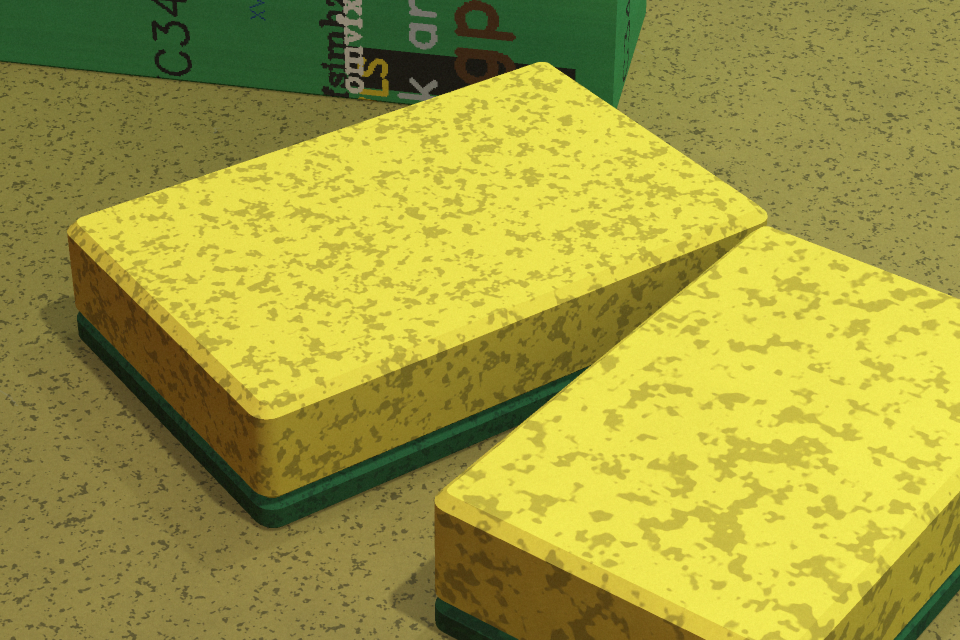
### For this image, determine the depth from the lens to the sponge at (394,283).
42.5 centimeters

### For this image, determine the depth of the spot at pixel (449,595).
38.1 centimeters

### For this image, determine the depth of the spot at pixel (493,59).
52.0 centimeters

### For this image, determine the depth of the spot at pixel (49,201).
49.7 centimeters

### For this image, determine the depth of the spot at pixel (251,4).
52.4 centimeters

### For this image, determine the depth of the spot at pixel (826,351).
40.4 centimeters

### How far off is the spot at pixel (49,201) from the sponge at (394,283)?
10.7 centimeters

